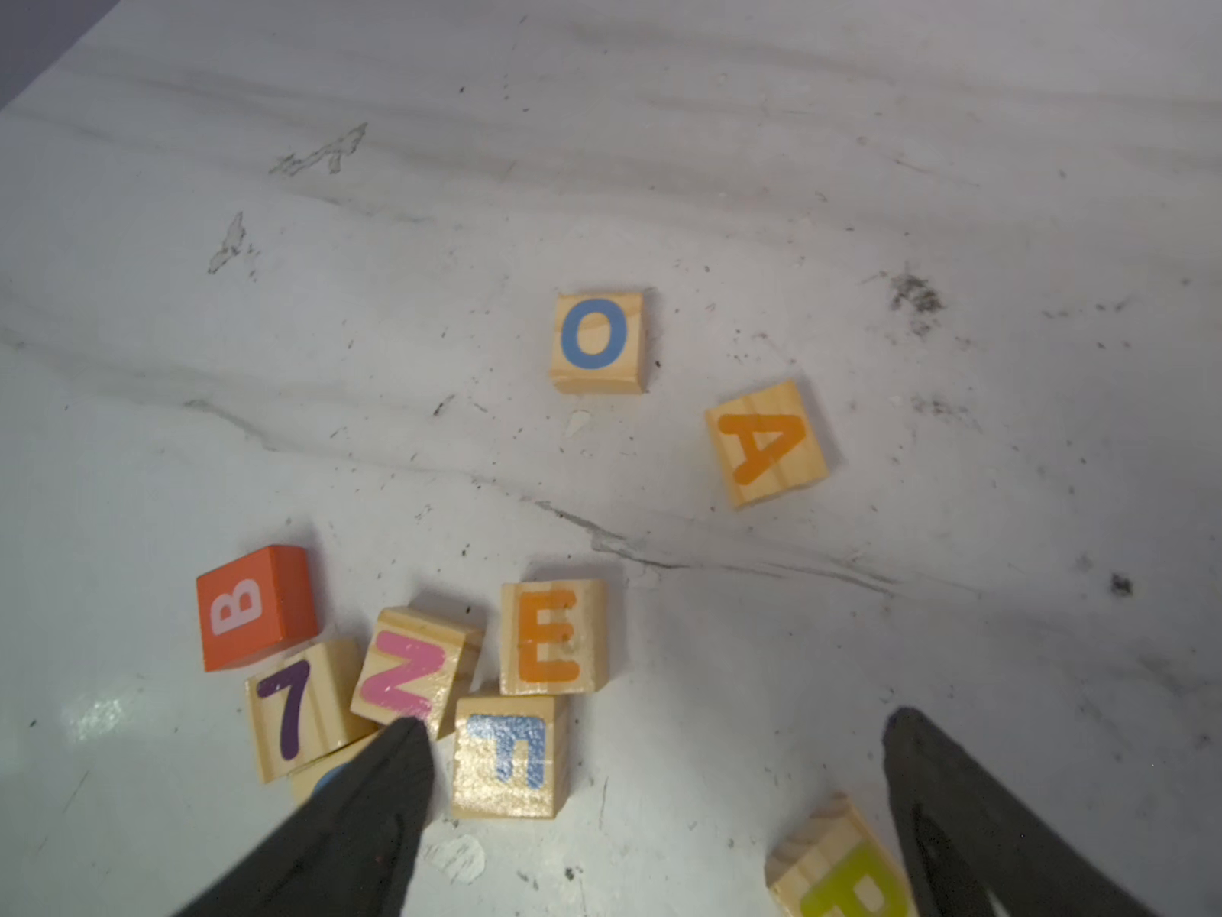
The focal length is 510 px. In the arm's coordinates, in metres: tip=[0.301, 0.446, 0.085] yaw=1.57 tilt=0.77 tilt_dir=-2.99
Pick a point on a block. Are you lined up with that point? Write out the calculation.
Block: at (767, 444)
Spot straight below the gripper: (682, 694)
Offset right in the image ≈ 0.028 m
Offset up in the image ≈ 0.068 m
Image right, in the arm's axes = (cos(yaw), sin(yaw)) = (cos(1.57), sin(1.57)) = (0.001, 1.000)
Image up, in the arm's axes = (-sin(yaw), cos(yaw)) = (-1.000, 0.001)
Move = offset right * image right + offset up * image up = 0.028 * (0.001, 1.000) + 0.068 * (-1.000, 0.001) = (-0.068, 0.028) m
Target = tip + move = (0.301, 0.446) + (-0.068, 0.028) = (0.233, 0.474) m
Distance to move = sqrt((-0.068)^2 + 0.028^2) = 0.074 m
Lined up (within 0.02 m)? 0.074 >= 0.02, so no
